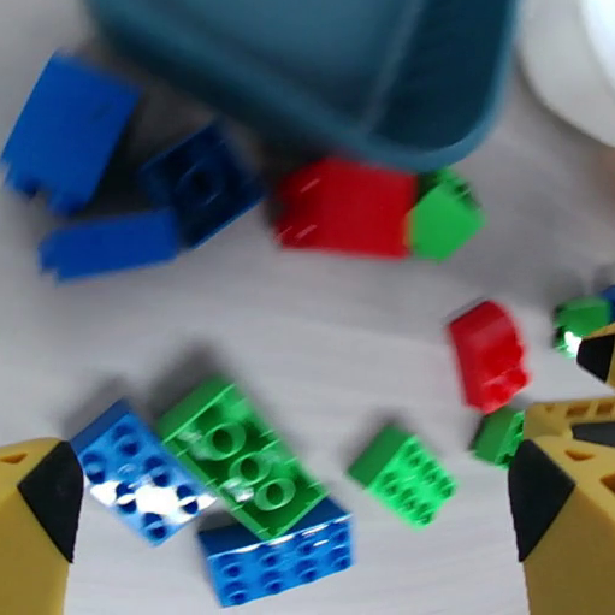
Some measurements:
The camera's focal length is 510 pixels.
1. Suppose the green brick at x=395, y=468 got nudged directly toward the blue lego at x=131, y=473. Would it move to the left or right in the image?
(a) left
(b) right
a
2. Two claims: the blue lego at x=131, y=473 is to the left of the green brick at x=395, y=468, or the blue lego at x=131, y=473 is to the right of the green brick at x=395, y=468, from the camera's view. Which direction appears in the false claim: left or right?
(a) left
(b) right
b
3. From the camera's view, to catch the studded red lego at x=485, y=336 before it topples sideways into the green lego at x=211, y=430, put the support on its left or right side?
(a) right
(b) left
b
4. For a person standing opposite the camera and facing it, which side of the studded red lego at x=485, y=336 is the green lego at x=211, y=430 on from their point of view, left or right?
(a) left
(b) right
b
